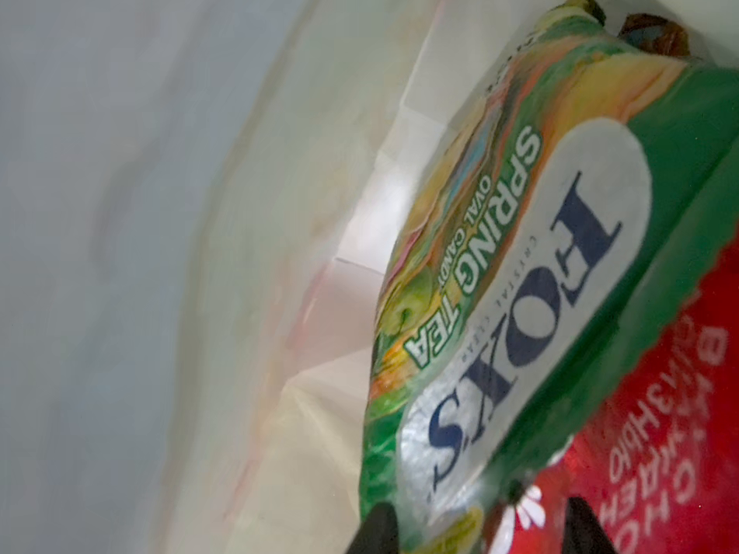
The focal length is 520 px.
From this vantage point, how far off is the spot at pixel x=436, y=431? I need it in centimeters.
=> 13.0 cm
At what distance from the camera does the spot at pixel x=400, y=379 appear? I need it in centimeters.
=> 15.5 cm
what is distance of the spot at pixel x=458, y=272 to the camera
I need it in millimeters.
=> 144 mm
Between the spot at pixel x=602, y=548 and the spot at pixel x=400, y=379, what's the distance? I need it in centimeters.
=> 8.2 cm
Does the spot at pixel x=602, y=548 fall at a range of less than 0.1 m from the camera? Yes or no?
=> yes
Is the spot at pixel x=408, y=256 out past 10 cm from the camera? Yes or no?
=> yes
